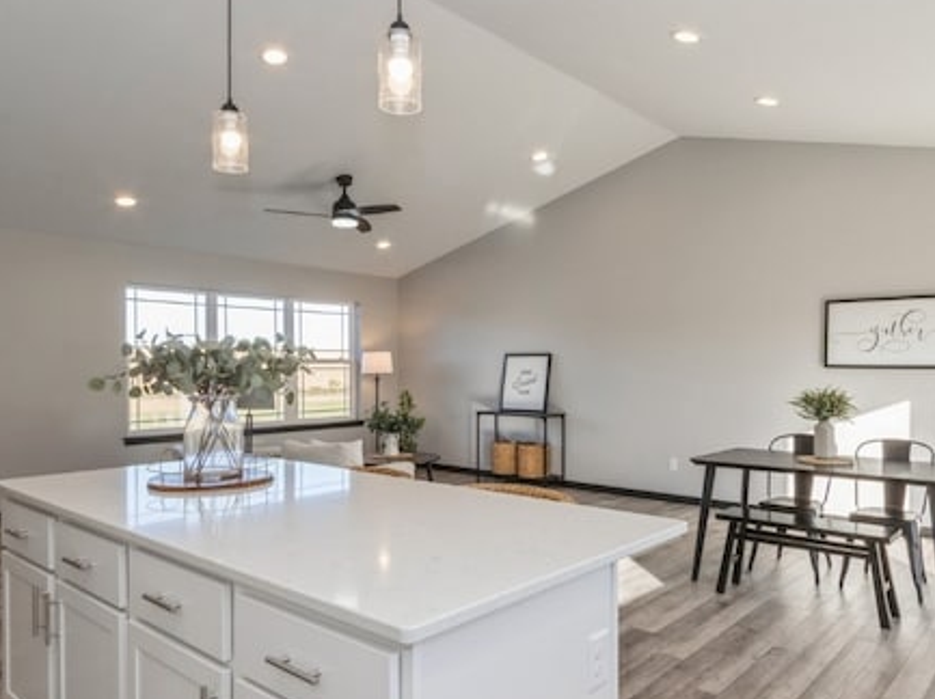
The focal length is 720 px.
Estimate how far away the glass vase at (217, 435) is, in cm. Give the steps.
Edges: (213, 395), (213, 485)
Physical size: about 29.4 cm
Size in the image = 485 - 395 = 90 px
Distance = focal length * physical size / size in the image = 720 * 29.4 / 90 = 235.2 cm
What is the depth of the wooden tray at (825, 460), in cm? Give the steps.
Edges: (797, 460), (854, 461)
Physical size: about 32.3 cm
Size in the image = sqrt((854 - 797)^2 + (461 - 460)^2) = 57 px
Distance = focal length * physical size / size in the image = 720 * 32.3 / 57 = 408.0 cm
